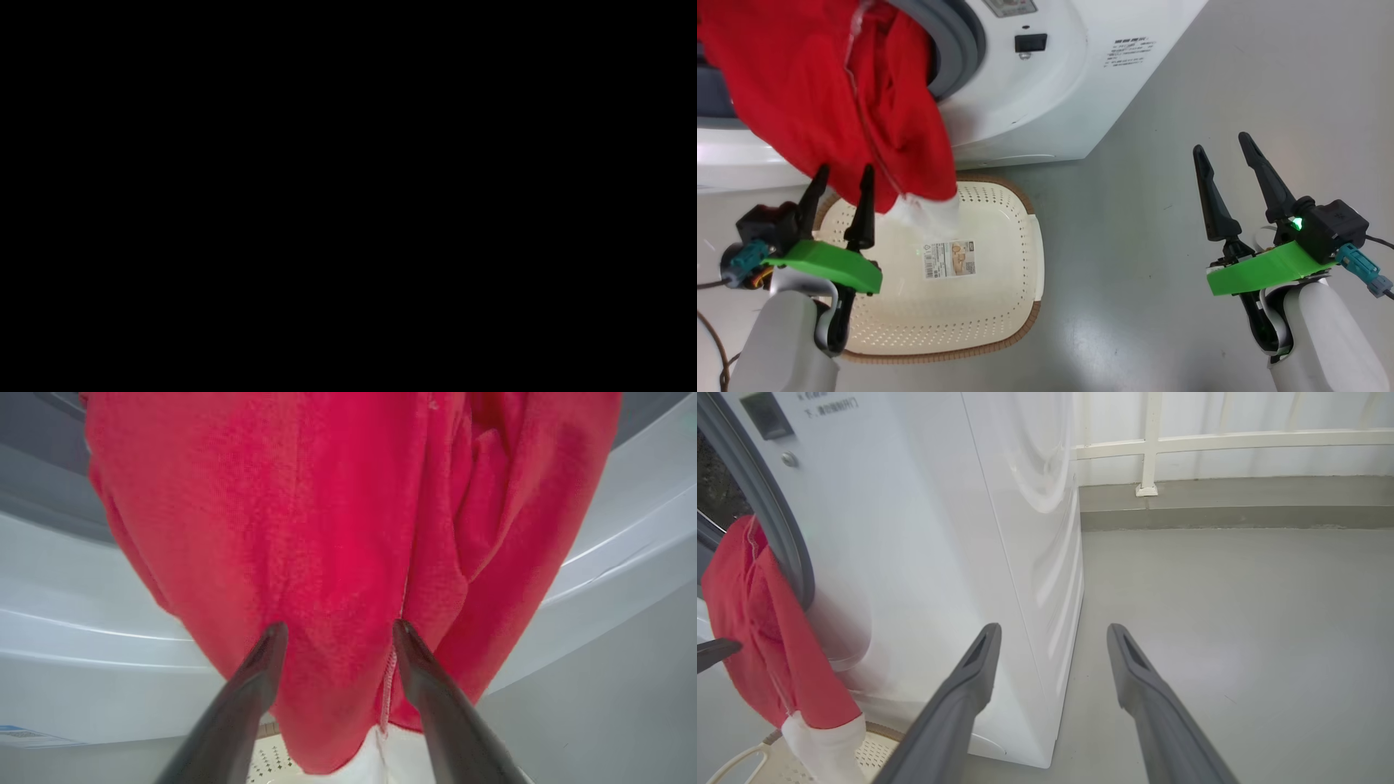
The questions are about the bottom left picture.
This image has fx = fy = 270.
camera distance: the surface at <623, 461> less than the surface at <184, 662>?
Yes.
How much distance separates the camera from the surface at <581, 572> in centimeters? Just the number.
16.5
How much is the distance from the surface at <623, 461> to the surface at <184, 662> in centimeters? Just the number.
28.7
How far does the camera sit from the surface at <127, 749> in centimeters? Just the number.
33.2
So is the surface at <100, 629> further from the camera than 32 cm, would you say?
No.
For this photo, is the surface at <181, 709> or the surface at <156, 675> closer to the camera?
surface at <156, 675>
